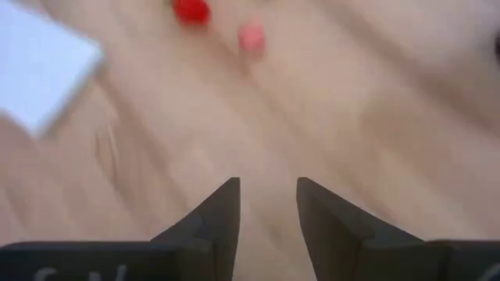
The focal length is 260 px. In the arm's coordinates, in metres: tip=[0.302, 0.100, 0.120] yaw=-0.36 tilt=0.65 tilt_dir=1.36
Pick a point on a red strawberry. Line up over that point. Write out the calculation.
Red strawberry: at (195, 14)
Where the gripper would land: (275, 201)
Offset right in the picture ~ -0.084 m
Offset up in the picture ~ 0.204 m
Picture right, in the arm's axes = (cos(yaw), sin(yaw)) = (cos(-0.36), sin(-0.36)) = (0.936, -0.352)
Picture up, in the arm's axes = (-sin(yaw), cos(yaw)) = (0.352, 0.936)
Move = offset right * picture right + offset up * picture up = -0.084 * (0.936, -0.352) + 0.204 * (0.352, 0.936) = (-0.007, 0.221) m
Goal = tip + move = (0.302, 0.100) + (-0.007, 0.221) = (0.295, 0.321) m
Length of the move = sqrt((-0.007)**2 + 0.221**2) = 0.221 m
Lined up to begin with (within 0.02 m)? 0.221 >= 0.02, so no
